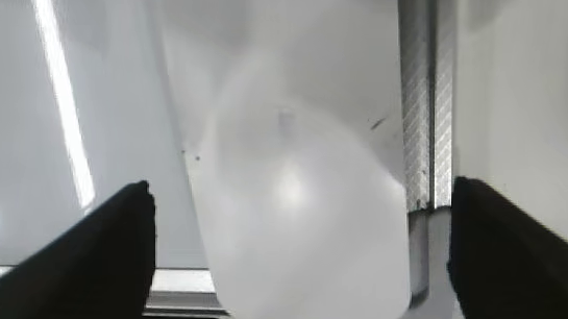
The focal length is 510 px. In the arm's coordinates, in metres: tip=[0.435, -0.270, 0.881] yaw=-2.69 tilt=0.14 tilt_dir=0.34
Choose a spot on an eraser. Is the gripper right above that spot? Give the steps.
Eraser: at (293, 115)
Going straight down, the gripper lands at: (307, 175)
Gap right in the picture ~ -0.004 m
Gap up in the picture ~ 0.017 m
Picture right, in the arm's axes = (cos(yaw), sin(yaw)) = (cos(-2.69), sin(-2.69)) = (-0.900, -0.436)
Picture up, in the arm's axes = (-sin(yaw), cos(yaw)) = (0.436, -0.900)
Move = gap right * picture right + gap up * picture up = -0.004 * (-0.900, -0.436) + 0.017 * (0.436, -0.900) = (0.011, -0.014) m
Goal = tip + move = (0.435, -0.270) + (0.011, -0.014) = (0.446, -0.284) m
Distance to move = sqrt(0.011**2 + (-0.014)**2) = 0.018 m
Lined up (within 0.02 m)? 0.018 < 0.02, so yes
